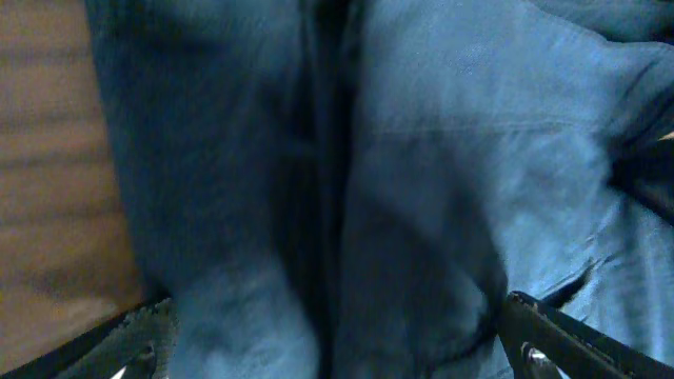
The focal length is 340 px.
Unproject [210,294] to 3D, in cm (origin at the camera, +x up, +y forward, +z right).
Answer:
(-3.1, 10.2, -3.9)

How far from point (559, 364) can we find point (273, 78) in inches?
4.09

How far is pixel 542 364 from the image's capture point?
0.265 ft

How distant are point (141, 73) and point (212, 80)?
18 mm

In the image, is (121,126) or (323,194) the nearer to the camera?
(121,126)

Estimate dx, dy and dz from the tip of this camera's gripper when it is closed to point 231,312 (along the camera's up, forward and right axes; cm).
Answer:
(-0.4, 1.0, -3.2)

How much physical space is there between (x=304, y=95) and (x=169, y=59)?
0.130 ft

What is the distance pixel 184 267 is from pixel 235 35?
0.07 meters

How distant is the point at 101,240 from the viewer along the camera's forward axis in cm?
9.0

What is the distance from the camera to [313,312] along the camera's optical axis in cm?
11.5

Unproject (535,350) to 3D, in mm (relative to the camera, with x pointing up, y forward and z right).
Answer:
(-38, 80, 46)

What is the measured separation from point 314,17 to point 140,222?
80mm

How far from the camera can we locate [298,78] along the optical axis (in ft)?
0.35

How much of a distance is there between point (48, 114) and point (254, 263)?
2.59 inches

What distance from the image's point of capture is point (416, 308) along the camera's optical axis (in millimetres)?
117

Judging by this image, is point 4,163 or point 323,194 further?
point 323,194

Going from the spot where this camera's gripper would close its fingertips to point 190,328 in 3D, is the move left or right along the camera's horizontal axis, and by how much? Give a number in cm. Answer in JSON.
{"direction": "left", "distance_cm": 4.3}

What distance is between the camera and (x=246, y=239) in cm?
10.6

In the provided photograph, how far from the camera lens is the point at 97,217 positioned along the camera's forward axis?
89 millimetres

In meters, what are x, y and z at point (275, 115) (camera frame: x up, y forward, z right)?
(0.024, 0.107, -0.020)

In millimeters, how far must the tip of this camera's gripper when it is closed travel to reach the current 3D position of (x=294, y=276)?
23

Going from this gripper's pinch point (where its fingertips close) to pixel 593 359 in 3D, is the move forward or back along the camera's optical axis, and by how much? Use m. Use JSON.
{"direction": "back", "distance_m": 0.033}

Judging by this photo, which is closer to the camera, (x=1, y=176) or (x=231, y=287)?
(x=1, y=176)

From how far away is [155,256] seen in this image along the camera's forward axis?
0.10 meters

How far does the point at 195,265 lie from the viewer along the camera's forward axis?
100 mm
